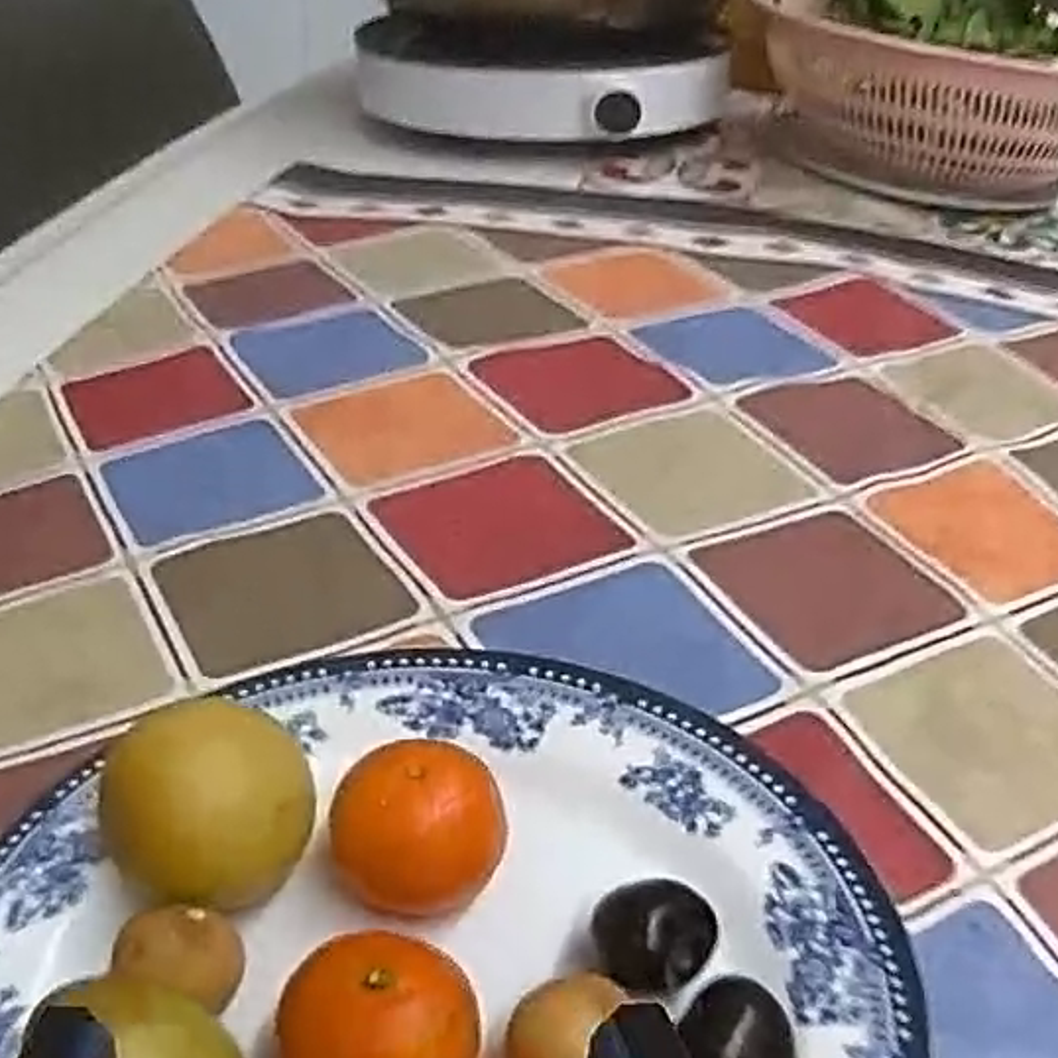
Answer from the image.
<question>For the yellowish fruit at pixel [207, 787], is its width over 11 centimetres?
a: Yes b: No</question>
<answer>b: No</answer>
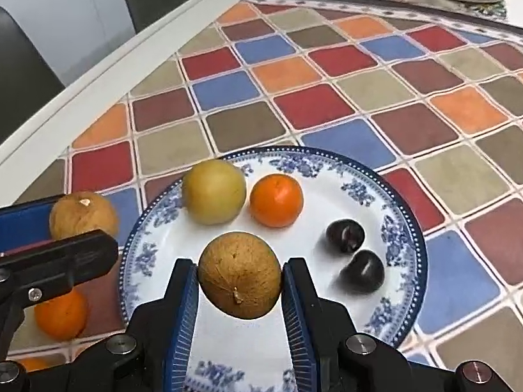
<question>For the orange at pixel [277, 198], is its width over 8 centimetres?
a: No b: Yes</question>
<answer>a: No</answer>
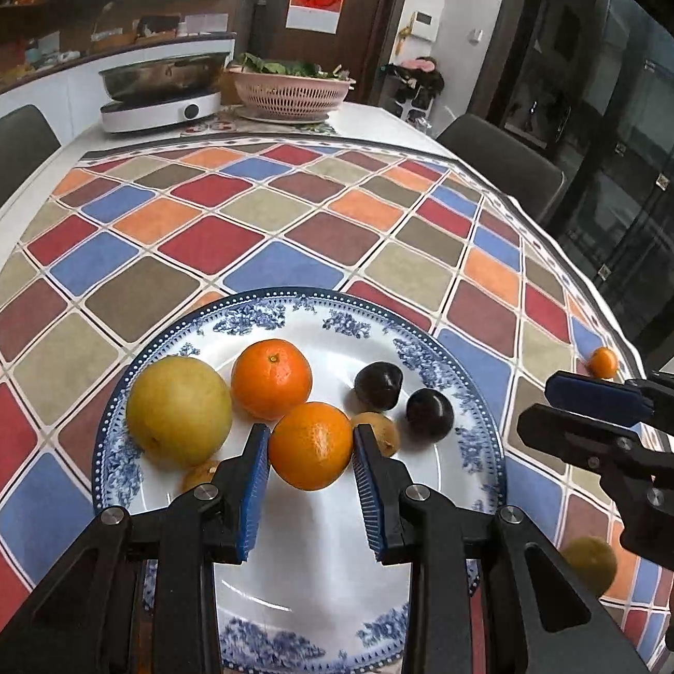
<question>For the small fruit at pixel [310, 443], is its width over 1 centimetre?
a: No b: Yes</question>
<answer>b: Yes</answer>
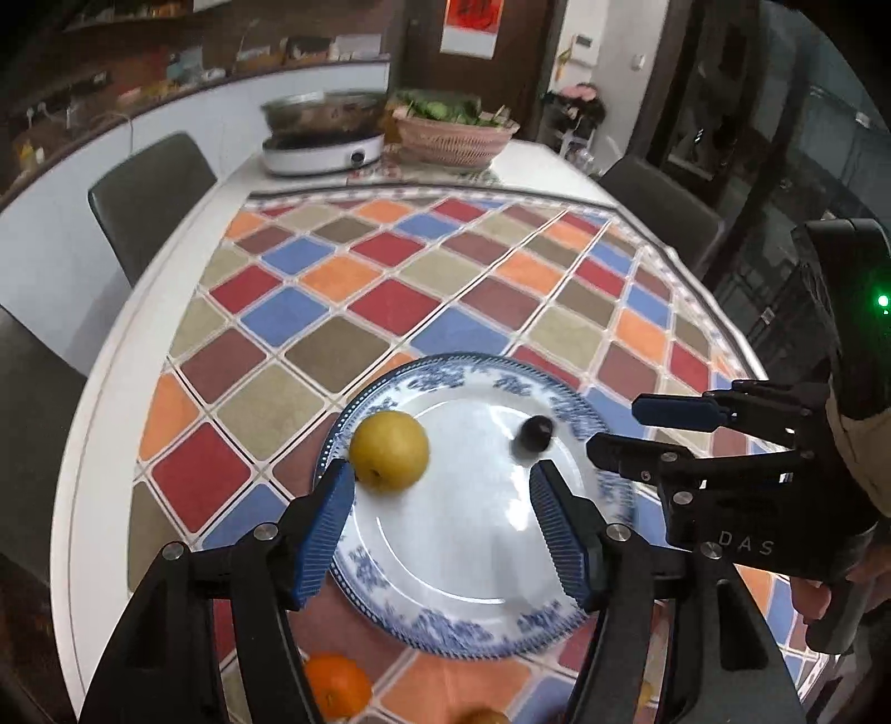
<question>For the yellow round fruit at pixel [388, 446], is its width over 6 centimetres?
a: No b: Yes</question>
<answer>a: No</answer>
